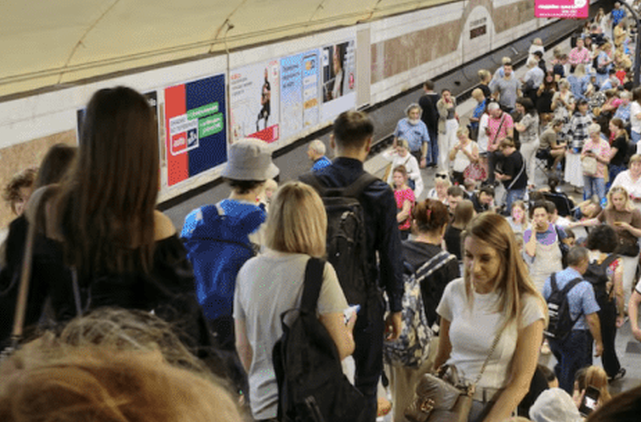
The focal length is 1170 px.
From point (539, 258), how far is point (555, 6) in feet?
70.0

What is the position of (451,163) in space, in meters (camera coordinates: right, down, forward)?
(1.64, -0.60, 14.48)

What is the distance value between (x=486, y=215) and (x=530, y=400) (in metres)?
1.86

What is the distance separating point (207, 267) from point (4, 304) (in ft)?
6.61

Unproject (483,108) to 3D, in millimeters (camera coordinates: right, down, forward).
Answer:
(2480, -1549, 17642)

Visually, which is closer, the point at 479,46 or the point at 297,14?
the point at 297,14

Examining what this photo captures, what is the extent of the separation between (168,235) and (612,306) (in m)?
5.95

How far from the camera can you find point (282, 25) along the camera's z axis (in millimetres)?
20438

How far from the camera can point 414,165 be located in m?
12.8

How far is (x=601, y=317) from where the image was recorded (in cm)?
841

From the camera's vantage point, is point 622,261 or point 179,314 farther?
point 622,261

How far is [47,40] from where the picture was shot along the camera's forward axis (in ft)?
43.3

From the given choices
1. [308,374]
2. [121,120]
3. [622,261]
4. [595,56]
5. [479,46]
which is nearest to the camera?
[121,120]

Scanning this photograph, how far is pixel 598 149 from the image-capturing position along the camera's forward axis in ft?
43.4

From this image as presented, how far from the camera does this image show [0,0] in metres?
11.5

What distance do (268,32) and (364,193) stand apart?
47.6 ft

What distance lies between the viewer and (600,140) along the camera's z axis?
13.3 meters

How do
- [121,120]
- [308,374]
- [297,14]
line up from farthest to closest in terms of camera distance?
[297,14], [308,374], [121,120]

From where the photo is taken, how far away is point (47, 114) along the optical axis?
13.7 meters

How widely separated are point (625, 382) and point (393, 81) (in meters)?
19.5

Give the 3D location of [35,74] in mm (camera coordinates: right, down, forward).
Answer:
(-3198, -1536, 13398)

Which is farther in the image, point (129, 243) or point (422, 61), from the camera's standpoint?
point (422, 61)

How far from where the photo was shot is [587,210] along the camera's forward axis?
10687 millimetres
